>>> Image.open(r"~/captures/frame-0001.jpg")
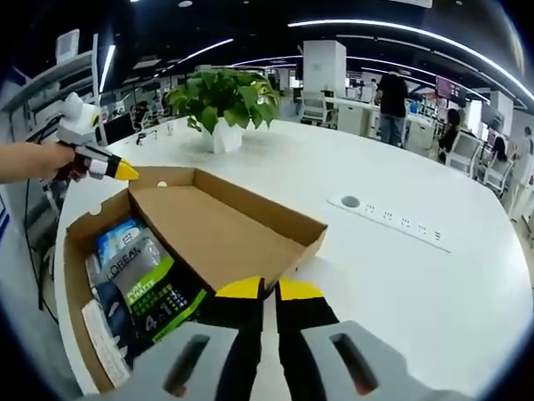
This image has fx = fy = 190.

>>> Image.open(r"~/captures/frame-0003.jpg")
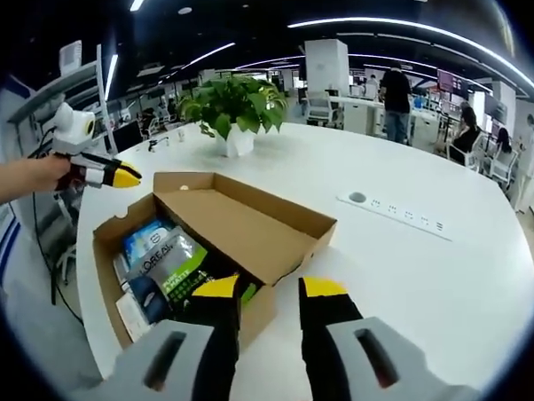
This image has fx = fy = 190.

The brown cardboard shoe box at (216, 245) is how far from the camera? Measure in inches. 7.7 inches
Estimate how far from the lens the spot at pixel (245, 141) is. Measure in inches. 25.4 inches
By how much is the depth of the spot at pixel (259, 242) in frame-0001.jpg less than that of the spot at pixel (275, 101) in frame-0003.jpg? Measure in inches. 13.1 inches
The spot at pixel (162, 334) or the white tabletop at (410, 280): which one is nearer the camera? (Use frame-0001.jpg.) The spot at pixel (162, 334)
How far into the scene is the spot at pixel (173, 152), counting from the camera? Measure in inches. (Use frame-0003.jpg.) 32.9 inches
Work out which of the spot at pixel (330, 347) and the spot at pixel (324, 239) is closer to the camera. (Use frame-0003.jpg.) The spot at pixel (330, 347)
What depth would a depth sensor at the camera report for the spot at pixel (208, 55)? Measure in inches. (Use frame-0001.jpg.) 182.1 inches
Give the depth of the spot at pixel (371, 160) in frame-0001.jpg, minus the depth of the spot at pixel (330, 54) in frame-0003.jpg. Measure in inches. -129.0 inches
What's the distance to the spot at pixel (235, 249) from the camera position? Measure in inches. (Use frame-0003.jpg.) 7.9 inches
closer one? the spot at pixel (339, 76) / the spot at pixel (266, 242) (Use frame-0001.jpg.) The spot at pixel (266, 242)
